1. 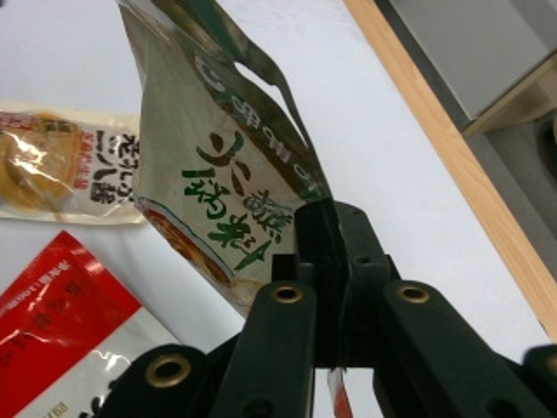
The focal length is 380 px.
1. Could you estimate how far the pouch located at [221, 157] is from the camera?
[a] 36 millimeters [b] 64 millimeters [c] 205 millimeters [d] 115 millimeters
d
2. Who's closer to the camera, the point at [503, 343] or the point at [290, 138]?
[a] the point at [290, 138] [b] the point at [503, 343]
a
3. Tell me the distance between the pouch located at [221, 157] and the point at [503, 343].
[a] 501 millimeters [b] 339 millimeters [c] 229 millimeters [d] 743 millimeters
b
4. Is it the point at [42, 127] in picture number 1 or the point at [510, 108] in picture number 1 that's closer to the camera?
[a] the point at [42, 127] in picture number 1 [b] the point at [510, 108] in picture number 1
a
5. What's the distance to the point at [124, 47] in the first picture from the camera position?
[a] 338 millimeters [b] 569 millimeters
a
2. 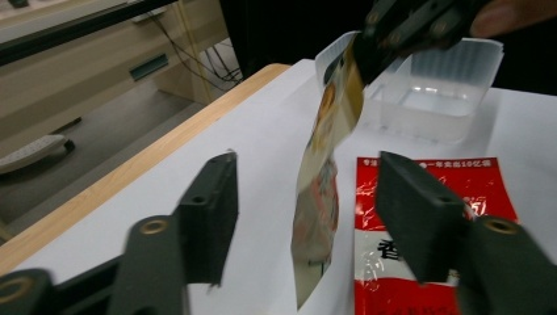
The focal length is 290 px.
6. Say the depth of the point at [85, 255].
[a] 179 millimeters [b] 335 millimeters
b
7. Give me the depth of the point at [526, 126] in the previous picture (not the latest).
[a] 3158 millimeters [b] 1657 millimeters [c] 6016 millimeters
b
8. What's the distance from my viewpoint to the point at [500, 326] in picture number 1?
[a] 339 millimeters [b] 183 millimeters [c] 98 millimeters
a
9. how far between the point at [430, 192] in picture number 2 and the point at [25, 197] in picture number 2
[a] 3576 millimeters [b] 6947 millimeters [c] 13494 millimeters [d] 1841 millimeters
d
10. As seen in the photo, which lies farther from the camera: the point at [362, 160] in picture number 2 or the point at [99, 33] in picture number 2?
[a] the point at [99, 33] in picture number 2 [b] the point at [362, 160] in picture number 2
a
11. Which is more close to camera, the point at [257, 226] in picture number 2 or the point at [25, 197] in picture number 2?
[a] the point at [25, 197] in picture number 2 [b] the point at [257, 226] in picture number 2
b
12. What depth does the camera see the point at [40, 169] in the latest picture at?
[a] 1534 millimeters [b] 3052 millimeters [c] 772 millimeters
a
